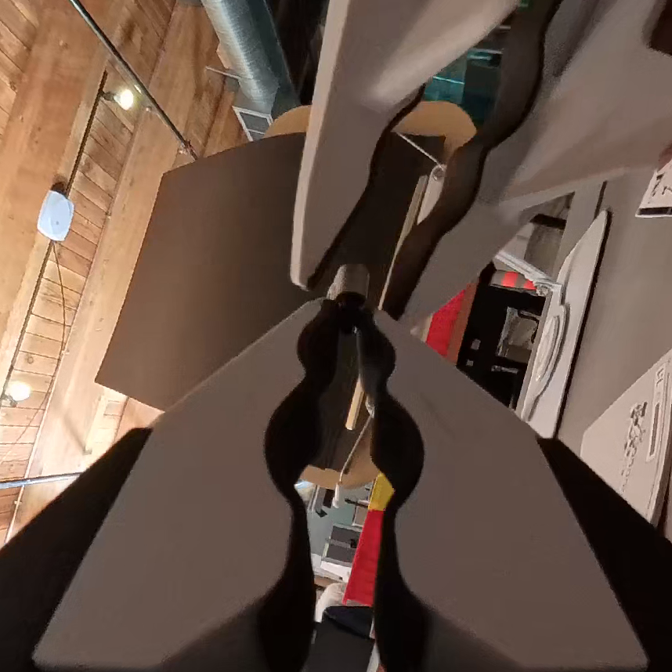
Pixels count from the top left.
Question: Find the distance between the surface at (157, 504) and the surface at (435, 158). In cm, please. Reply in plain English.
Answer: Around 47.9 cm, point to point.

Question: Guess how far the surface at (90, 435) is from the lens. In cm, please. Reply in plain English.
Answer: Depth: 470.7 cm.

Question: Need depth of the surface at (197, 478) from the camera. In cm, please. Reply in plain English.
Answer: Somewhere near 8.7 cm.

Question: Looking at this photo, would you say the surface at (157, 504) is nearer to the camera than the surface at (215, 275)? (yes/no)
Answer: Yes.

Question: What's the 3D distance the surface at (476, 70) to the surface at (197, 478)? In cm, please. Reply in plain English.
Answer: 419.9 cm or so.

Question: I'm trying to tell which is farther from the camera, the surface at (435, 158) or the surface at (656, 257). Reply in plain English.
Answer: It would be the surface at (435, 158).

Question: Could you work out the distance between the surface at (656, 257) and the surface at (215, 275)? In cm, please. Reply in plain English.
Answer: ~41.9 cm

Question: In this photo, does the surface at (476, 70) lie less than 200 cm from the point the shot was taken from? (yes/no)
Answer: No.

